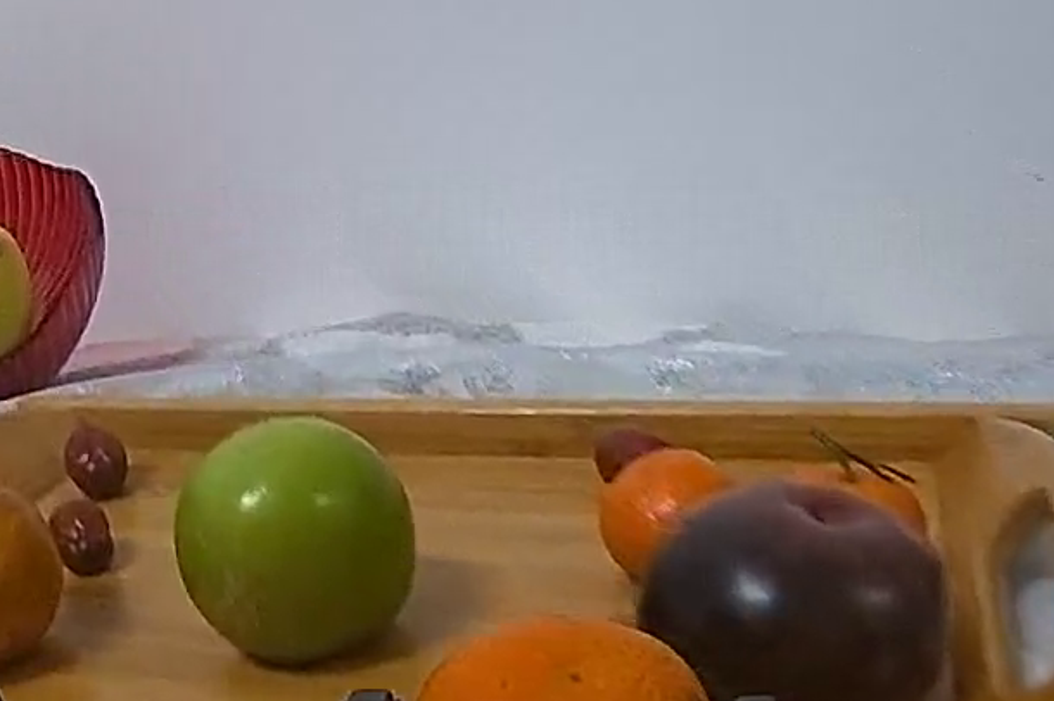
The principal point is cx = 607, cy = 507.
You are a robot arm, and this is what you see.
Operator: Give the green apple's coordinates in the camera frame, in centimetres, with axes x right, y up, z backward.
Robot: (-6.2, -2.8, -28.6)
